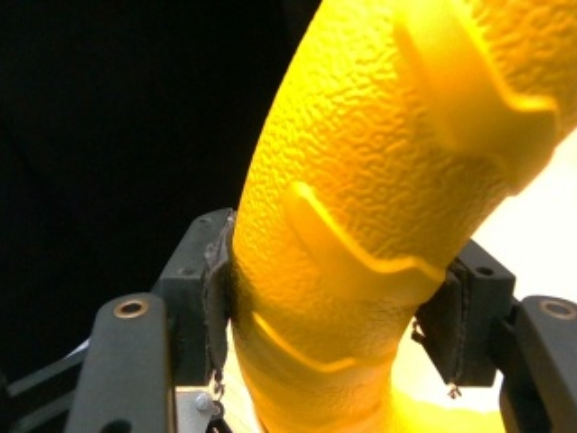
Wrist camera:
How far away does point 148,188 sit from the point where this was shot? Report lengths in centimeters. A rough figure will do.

It's roughly 113 centimeters from the lens.

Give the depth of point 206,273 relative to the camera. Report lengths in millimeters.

Around 76 millimeters.

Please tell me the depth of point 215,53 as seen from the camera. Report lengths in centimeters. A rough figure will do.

Point 215,53 sits about 114 centimeters away.

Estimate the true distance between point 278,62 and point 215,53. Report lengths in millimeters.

Straight line: 248 millimeters.

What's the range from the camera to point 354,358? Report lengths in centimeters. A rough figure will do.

That's 8 centimeters.

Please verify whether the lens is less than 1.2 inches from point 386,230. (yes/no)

No

